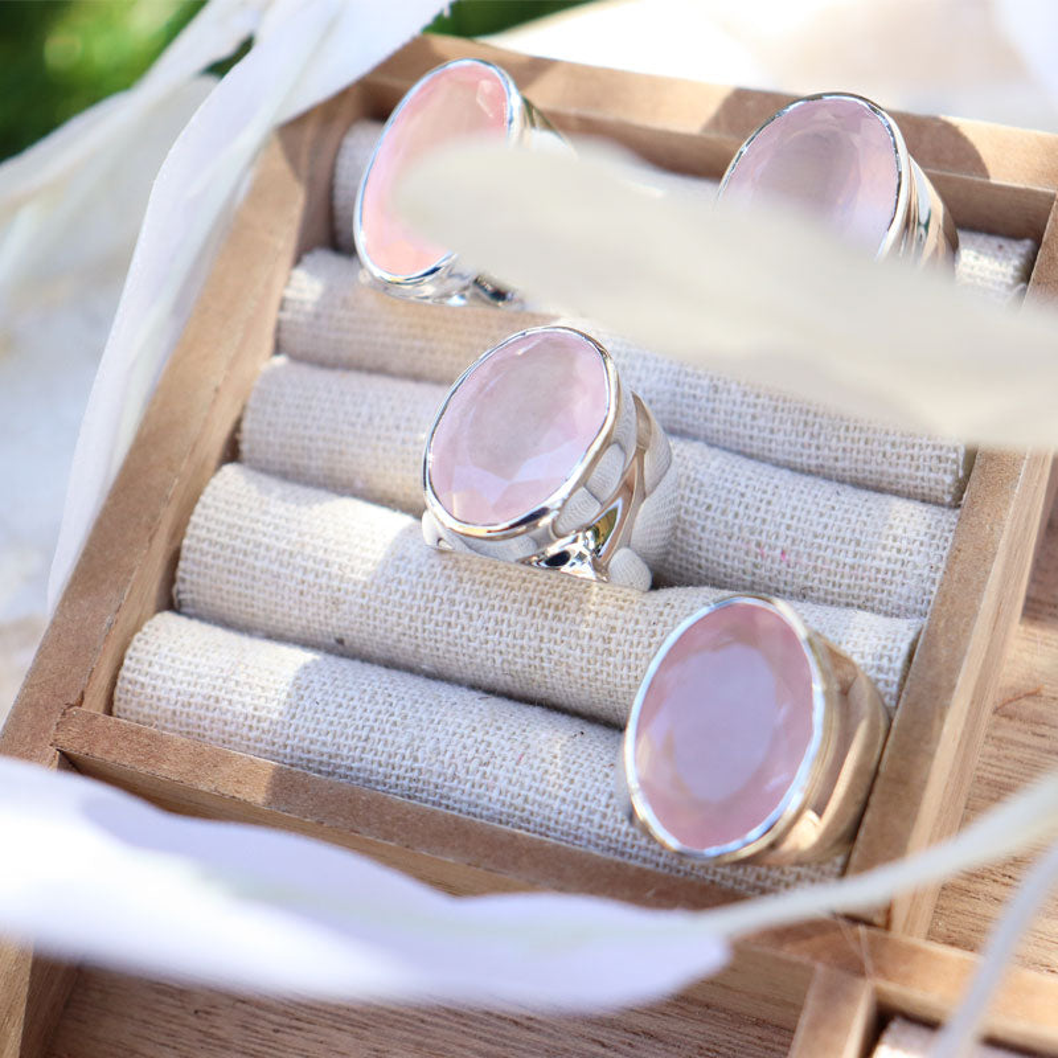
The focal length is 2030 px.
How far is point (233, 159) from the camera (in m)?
0.282
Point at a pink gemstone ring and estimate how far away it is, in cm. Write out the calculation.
Location: (751, 738)
Edge pixels: (743, 857), (759, 598)
Size in pixels = sqrt((759 - 743)**2 + (857 - 598)**2) = 259 px
Physical size ~ 2.7 cm
Depth = focal length * physical size / size in pixels = 2030 * 2.7 / 259 = 21.2 cm
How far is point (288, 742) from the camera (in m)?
0.247
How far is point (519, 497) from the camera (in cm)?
23.4
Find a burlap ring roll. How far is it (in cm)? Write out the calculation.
Location: (446, 601)
Edge pixels: (181, 553), (895, 685)
Size in pixels = sqrt((895 - 181)**2 + (685 - 553)**2) = 726 px
Physical size ~ 9.0 cm
Depth = focal length * physical size / size in pixels = 2030 * 9.0 / 726 = 25.2 cm
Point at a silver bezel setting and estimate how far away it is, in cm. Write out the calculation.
Location: (581, 495)
Edge pixels: (425, 534), (671, 463)
Size in pixels = sqrt((671 - 425)**2 + (534 - 463)**2) = 256 px
Physical size ~ 3.0 cm
Depth = focal length * physical size / size in pixels = 2030 * 3.0 / 256 = 23.8 cm
